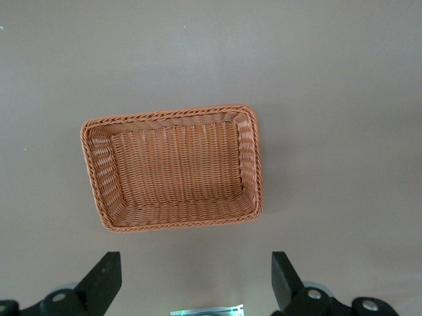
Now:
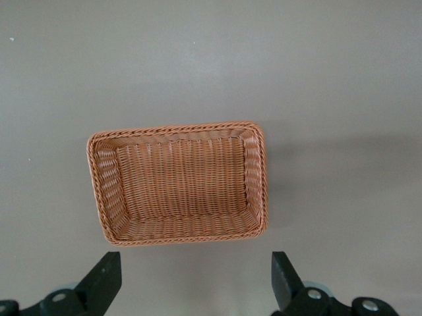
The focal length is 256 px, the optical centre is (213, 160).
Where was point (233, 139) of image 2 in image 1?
[227, 124]
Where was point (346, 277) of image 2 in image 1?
[343, 259]
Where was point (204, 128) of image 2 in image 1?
[197, 112]
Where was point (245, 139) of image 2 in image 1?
[239, 123]
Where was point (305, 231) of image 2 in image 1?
[301, 214]
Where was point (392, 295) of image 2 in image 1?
[389, 275]
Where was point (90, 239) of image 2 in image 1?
[88, 227]
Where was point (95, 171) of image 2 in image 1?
[90, 158]
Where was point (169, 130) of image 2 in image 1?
[162, 115]
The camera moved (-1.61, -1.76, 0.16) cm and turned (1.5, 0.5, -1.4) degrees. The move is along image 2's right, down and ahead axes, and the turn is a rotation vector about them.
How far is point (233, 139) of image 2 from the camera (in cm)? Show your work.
Match in image 1: (227, 124)
Lens distortion: small
With the camera's turn undone = (227, 124) rotated by (-1.5, -0.5, 1.4) degrees = (226, 131)
Disparity in y = 131 - 139 = -8 px, too small to triangulate
Depth ≈ 54.2 cm
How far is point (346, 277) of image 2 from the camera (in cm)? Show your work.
Match in image 1: (343, 259)
Lens distortion: small
With the camera's turn undone = (343, 259) rotated by (-1.5, -0.5, 1.4) degrees = (339, 269)
Disparity in y = 269 - 277 = -8 px, too small to triangulate
Depth ≈ 62.1 cm
